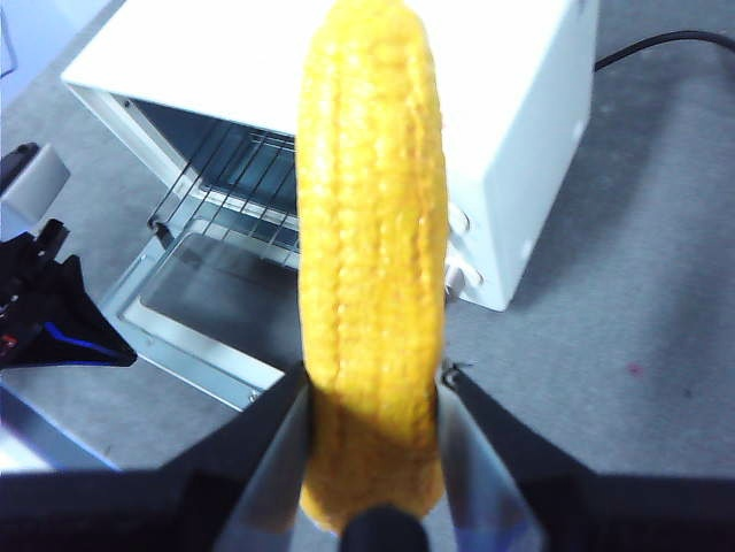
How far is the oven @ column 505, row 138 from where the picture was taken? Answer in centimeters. 27.6 centimeters.
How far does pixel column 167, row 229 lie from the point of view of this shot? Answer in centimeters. 58.8 centimeters.
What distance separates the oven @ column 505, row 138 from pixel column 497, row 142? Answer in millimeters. 8 millimeters.
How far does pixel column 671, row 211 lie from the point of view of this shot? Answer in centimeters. 44.7 centimeters.
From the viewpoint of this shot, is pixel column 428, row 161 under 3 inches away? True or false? False.
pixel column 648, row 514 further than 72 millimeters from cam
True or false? False.
